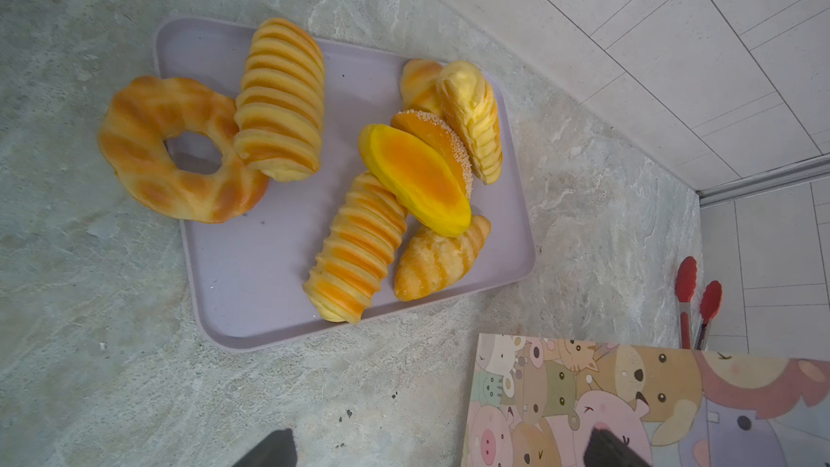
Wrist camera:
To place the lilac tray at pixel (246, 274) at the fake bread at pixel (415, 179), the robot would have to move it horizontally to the right in the image.
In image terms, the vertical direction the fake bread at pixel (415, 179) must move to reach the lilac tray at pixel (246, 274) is down.
